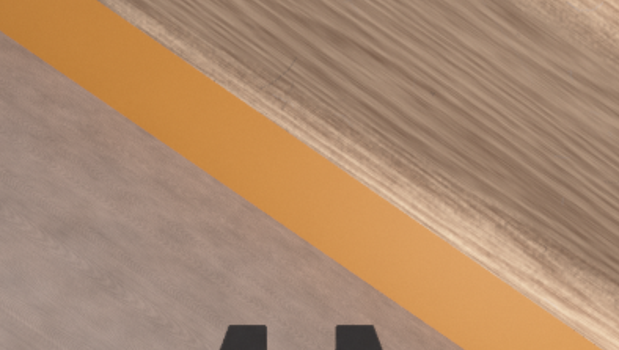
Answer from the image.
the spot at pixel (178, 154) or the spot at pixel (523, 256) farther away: The spot at pixel (178, 154).
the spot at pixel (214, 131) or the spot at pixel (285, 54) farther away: The spot at pixel (214, 131).
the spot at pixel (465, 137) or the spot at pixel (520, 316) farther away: The spot at pixel (520, 316).
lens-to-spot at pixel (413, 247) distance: 46 in.
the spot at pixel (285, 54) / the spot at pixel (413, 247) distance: 37 in.
